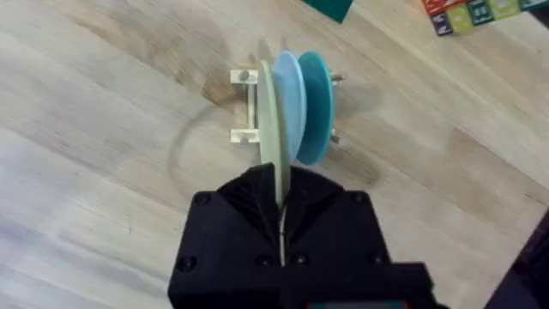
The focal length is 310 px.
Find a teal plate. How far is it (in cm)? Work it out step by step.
Pixel: (319, 124)
Edge pixels: (314, 163), (316, 52)
Apparent span = sqrt((316 - 314)^2 + (163 - 52)^2) = 111 px
Actual span ≈ 10.2 cm
Depth = focal length * actual span / apparent span = 310 * 10.2 / 111 = 28.5 cm
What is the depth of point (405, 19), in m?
0.391
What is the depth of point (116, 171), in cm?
36.2
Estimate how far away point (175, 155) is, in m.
0.370
